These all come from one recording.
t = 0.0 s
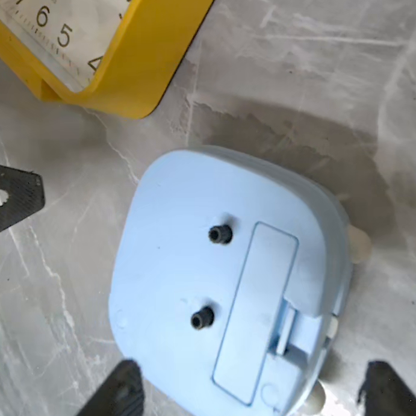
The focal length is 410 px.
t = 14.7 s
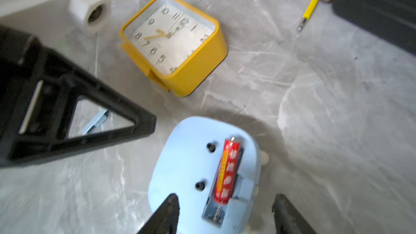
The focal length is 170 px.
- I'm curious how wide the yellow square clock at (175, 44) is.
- roughly 0.106 metres
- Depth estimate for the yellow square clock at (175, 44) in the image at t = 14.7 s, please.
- Depth: 0.227 metres.
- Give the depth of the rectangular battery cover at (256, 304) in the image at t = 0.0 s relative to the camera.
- The camera is 0.142 metres from the rectangular battery cover at (256, 304) in the image at t = 0.0 s.
